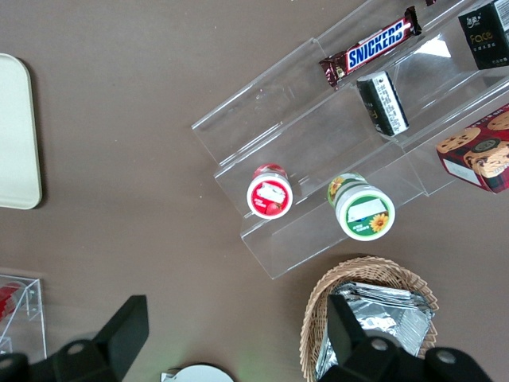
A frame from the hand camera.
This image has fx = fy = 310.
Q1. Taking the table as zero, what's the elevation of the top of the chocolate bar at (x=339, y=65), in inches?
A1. 1.9 inches

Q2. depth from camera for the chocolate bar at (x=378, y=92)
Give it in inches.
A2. 14.1 inches

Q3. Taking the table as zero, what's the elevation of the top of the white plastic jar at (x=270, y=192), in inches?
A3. 6.8 inches

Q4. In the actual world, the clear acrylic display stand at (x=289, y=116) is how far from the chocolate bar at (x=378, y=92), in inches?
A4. 6.8 inches

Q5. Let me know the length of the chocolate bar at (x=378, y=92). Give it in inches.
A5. 3.1 inches

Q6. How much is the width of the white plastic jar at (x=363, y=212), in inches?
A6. 2.0 inches

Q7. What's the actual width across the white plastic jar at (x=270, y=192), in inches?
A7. 2.1 inches

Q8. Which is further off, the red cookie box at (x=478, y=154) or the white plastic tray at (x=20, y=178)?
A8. the white plastic tray

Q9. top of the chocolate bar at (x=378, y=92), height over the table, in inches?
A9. 5.6 inches

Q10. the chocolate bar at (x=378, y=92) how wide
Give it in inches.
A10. 1.5 inches

